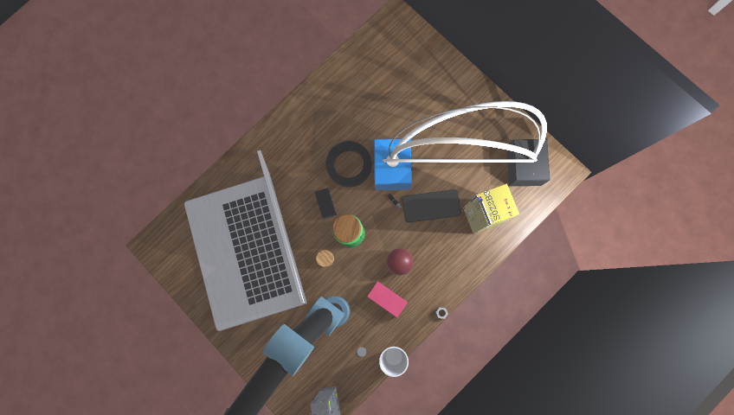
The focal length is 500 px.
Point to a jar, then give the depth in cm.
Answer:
[348,230], 112.0 cm

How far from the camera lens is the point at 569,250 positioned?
6.618 ft

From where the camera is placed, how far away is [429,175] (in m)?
1.266

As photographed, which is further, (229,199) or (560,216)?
(560,216)

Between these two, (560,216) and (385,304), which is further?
(560,216)

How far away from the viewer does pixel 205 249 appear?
125.3 cm

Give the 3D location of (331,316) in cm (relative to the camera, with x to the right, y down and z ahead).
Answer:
(-7.2, 21.9, 100.5)

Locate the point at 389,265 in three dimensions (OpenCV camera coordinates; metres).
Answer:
(0.053, 0.139, 1.187)

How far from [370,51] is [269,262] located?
2.011 feet

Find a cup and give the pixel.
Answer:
(394,361)

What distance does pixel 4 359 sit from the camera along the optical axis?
206.0cm

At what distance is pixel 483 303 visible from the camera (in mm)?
2002

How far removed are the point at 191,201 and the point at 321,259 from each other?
0.370m

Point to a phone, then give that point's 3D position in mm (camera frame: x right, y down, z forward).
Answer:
[431,206], at (161, -3, 1246)

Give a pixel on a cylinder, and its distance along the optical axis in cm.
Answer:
(325, 258), 122.4 cm

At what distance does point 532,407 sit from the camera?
51.40 inches

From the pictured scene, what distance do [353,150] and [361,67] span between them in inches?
9.14

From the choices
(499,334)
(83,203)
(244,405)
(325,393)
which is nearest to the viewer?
(244,405)

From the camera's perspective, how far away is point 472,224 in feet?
3.973

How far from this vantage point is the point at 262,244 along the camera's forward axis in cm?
124.7

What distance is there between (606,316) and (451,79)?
79.3 centimetres
